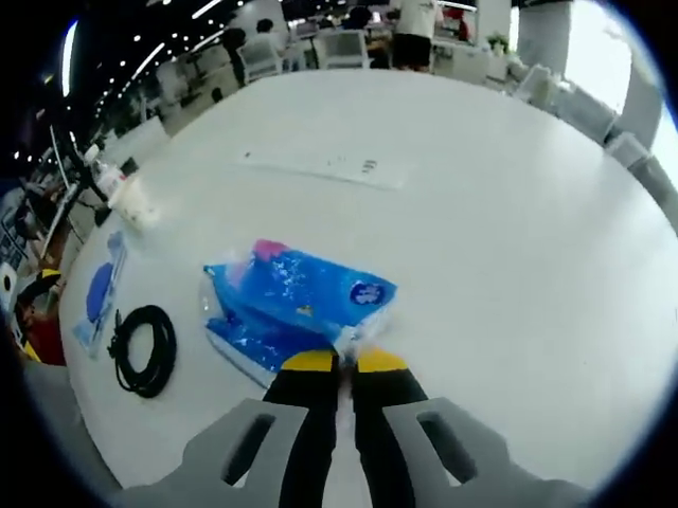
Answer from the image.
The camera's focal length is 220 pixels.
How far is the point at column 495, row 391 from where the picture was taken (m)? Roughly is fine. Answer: 0.11
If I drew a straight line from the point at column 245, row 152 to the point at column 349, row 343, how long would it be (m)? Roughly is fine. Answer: 0.33
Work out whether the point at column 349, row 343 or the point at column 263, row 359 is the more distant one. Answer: point at column 263, row 359
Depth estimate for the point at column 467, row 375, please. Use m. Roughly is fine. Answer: 0.12
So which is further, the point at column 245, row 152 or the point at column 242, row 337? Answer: point at column 245, row 152
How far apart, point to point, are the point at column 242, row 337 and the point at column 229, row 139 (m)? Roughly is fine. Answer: 0.39
